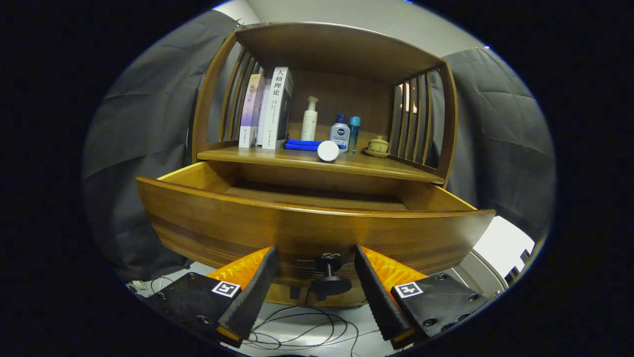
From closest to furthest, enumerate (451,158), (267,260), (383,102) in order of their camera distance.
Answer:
(267,260), (451,158), (383,102)

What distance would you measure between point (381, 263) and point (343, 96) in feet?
2.123

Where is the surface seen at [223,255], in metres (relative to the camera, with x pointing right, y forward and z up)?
(-0.111, 0.148, -0.102)

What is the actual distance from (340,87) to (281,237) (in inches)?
25.60

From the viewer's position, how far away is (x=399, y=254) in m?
0.147

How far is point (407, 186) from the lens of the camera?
411 millimetres

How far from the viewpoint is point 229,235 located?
0.452 feet

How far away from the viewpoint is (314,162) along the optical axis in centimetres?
27.4

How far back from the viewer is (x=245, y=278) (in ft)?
0.265

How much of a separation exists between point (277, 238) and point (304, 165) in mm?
161

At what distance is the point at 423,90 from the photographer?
0.361 meters

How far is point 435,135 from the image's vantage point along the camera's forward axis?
35.74 inches

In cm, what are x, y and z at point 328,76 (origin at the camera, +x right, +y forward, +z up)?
(4.2, 54.1, 47.8)

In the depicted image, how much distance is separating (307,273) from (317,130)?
0.556m

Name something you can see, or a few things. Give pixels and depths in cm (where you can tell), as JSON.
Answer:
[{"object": "brown wooden cabinet", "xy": [448, 128], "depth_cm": 26.8}, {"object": "brown wooden drawer", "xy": [306, 226], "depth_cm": 13.3}, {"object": "small lidded cup", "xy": [378, 145], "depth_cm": 51.6}, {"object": "folded blue cloth", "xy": [302, 143], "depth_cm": 44.5}, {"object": "countertop", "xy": [396, 168]}, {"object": "white round lid", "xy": [328, 150], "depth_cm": 26.9}]

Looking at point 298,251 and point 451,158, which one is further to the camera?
point 451,158

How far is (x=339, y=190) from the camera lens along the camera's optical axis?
1.571 ft

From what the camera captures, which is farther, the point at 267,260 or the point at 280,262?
the point at 280,262
